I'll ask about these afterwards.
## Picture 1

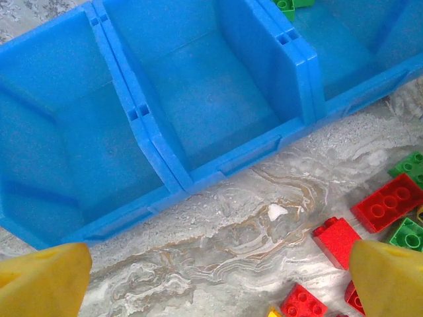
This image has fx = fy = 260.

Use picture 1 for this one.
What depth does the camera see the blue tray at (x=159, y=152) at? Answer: 9 inches
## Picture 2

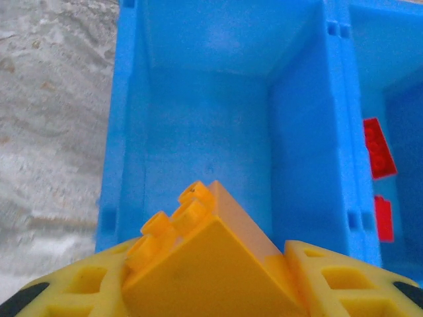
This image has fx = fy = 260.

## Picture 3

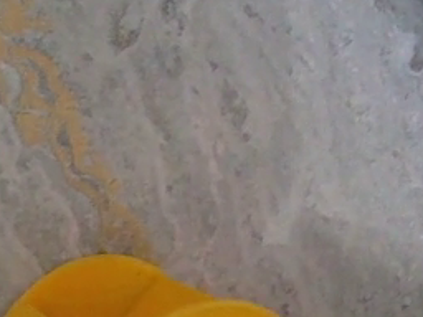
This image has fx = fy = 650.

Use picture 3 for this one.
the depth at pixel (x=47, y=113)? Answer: 4 inches
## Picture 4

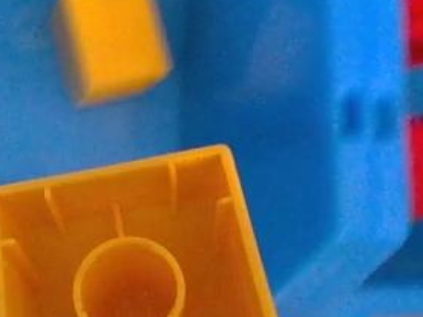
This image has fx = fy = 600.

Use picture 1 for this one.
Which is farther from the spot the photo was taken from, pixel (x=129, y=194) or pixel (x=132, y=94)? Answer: Pixel (x=129, y=194)
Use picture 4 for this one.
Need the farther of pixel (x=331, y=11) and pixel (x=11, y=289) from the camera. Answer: Pixel (x=331, y=11)
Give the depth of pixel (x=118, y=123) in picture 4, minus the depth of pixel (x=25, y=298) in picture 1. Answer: 7 inches
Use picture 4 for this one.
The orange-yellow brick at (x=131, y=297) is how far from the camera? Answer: 3 inches
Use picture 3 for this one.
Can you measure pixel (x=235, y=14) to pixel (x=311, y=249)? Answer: 2 inches
